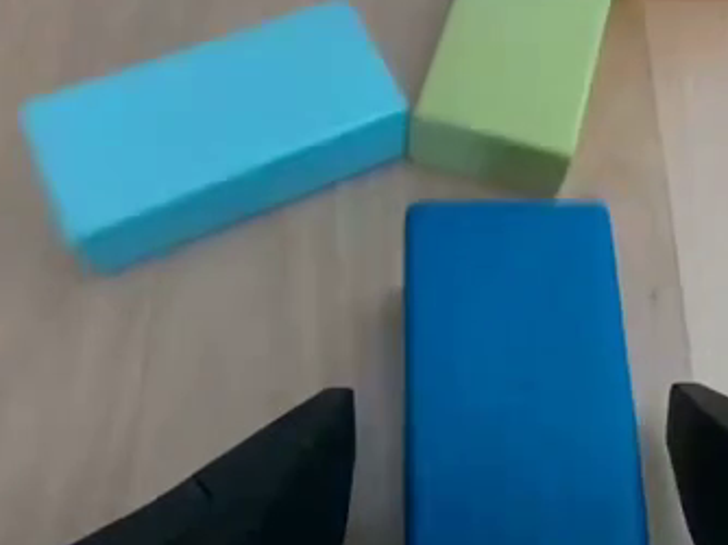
I'm curious how wide the blue block at 201,138 is. Report lengths in m.
About 0.032 m.
Give me the range from the camera to the blue block at 201,138. Report lengths in m.
About 0.121 m.
Guess the length of the blue block at 201,138. Report lengths in m.
About 0.061 m.
Measure the straight-line distance from the green block at 502,107 to the blue block at 201,138. Report lengths in m.
About 0.052 m.
